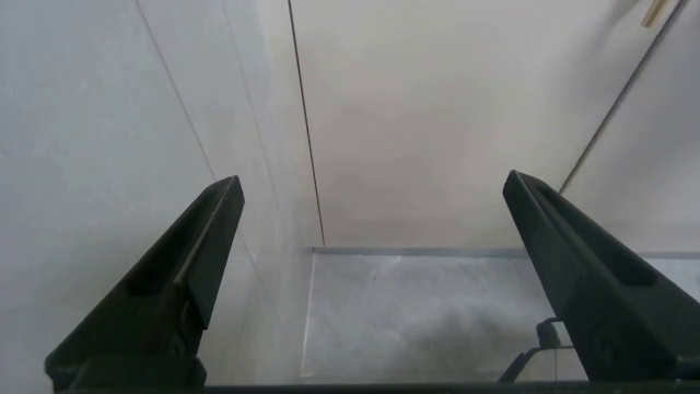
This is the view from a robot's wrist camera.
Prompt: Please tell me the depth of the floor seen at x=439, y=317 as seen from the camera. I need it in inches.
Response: 28.2 inches

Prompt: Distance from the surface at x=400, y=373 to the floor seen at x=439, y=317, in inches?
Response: 5.3 inches

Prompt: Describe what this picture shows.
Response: Two black gripper fingers frame a view of plain pale panels that look like cabinet doors, with a grey surface below them and part of a tan handle-like piece at the top right.

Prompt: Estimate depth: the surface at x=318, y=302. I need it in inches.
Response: 28.8 inches

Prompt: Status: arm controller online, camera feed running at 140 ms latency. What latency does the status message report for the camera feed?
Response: The reported latency is 140 ms.

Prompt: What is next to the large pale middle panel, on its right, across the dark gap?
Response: another pale panel

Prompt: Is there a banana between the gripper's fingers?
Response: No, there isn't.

